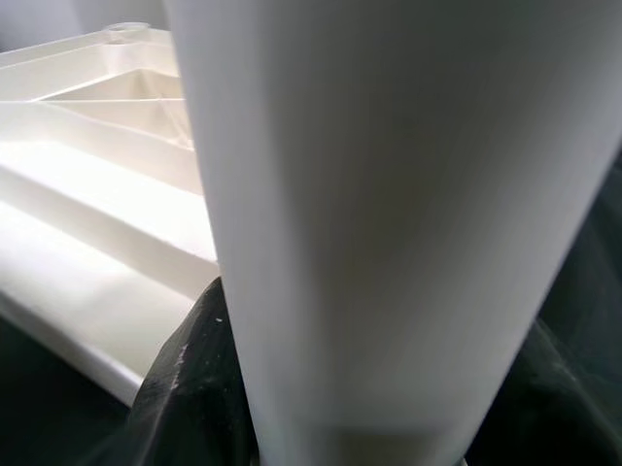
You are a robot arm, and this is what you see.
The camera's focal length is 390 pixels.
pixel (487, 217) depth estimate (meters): 0.051
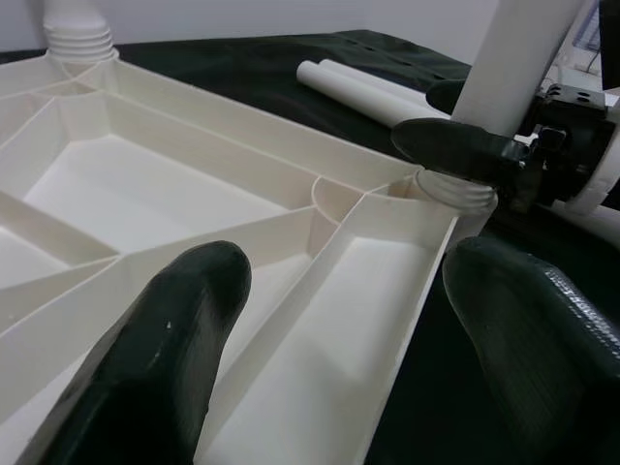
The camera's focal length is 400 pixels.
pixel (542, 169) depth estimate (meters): 0.209
